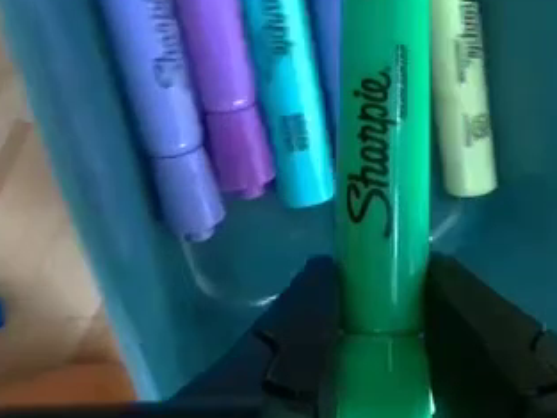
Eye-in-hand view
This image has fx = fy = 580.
Input: How far is the green marker at (x=385, y=127) from the point at (x=162, y=248) (mm)?
Output: Straight line: 96 millimetres.
Input: Could you estimate how far the green marker at (x=385, y=127) is from the camera (mm)?
Output: About 95 millimetres from the camera.
Input: Tell me the distance between the camera and the point at (x=397, y=192). [mm]
Output: It's 94 millimetres away.
Input: which one is more distant the point at (x=513, y=390) or the point at (x=346, y=47)
Output: It's the point at (x=346, y=47).
Input: Depth order question: does the point at (x=381, y=95) come after the point at (x=203, y=22) going away from the camera? Reply YES or NO.
Output: NO
Input: Depth of the point at (x=413, y=82) from the viewer (mm)?
Output: Looks like 95 millimetres.
